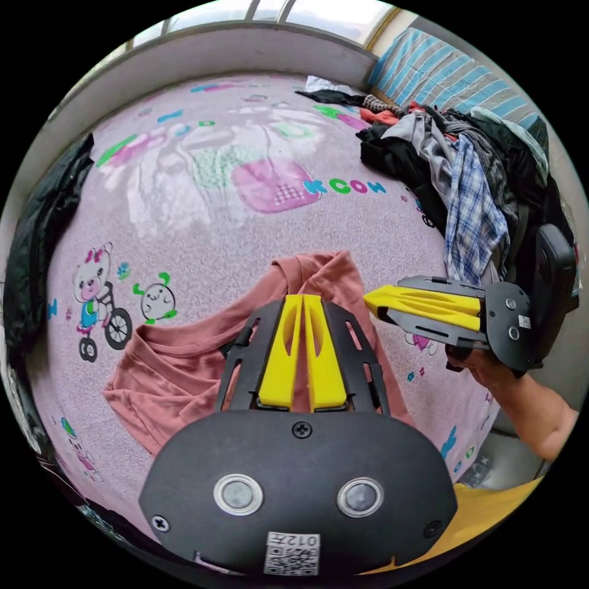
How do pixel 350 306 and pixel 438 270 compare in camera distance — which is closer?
pixel 350 306

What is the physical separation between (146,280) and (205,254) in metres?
0.087

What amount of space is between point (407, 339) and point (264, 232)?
10.24 inches

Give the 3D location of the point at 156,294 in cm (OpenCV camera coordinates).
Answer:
(-17.2, -0.8, 16.9)

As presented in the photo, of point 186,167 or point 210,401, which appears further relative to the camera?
point 186,167

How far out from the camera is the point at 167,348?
0.152 metres

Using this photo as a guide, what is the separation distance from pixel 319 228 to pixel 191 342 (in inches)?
8.71

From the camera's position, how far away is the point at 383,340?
8.57 inches

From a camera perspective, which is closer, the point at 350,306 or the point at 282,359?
the point at 282,359

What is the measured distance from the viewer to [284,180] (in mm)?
245

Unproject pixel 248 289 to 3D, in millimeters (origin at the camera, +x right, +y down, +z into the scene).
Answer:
(-56, -12, 194)

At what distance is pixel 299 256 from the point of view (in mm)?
201

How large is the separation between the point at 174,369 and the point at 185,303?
3.00 inches

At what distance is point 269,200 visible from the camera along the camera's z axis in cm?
23.0

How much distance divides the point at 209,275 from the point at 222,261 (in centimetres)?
2.3

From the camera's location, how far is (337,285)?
0.676 ft

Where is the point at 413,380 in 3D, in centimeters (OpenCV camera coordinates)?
(18.4, 12.6, 21.6)

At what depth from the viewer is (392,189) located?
31.8 cm

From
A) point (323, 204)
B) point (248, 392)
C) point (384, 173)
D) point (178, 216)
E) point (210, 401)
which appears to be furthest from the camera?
point (384, 173)

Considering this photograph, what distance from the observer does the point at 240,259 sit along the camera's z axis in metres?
0.201

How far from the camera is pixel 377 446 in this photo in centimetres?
4.0

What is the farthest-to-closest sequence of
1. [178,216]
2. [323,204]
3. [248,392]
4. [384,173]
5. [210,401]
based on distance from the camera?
[384,173]
[323,204]
[178,216]
[210,401]
[248,392]

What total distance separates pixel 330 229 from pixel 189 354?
24.5cm
